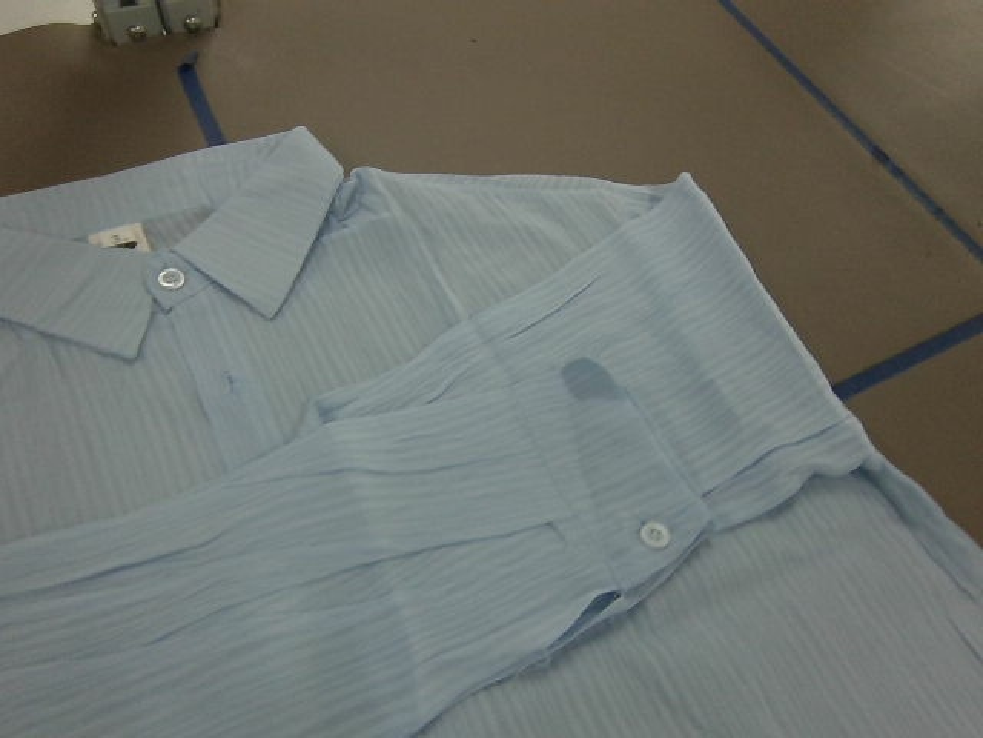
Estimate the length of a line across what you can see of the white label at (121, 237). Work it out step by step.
Physical size ≈ 2.8 cm
Endpoints: (88, 237), (146, 237)
Apparent size = 146 − 88 = 58 px
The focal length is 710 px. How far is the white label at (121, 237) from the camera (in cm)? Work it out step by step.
Depth = focal length × physical size / apparent size = 710 × 2.8 / 58 = 34.3 cm
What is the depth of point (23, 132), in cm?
38.7
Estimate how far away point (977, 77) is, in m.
0.546
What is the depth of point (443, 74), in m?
0.460
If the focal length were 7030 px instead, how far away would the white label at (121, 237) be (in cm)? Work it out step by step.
Depth = focal length × physical size / apparent size = 7030 × 2.8 / 58 = 339.4 cm
